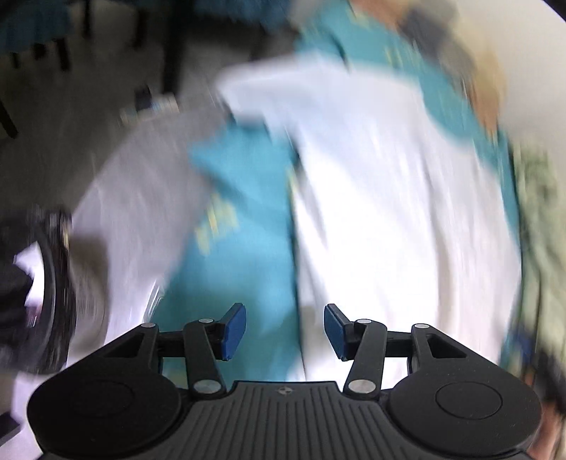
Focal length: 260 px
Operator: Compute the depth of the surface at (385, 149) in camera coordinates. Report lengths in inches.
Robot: 13.5 inches
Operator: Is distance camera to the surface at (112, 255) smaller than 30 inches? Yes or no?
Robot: Yes
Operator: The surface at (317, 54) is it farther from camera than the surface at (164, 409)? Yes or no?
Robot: Yes
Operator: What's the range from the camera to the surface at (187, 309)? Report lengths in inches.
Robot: 9.0 inches
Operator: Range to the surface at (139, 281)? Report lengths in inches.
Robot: 21.7 inches
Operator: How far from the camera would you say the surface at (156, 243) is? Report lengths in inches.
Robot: 23.2 inches
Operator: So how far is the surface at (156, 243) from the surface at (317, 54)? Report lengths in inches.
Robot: 21.5 inches
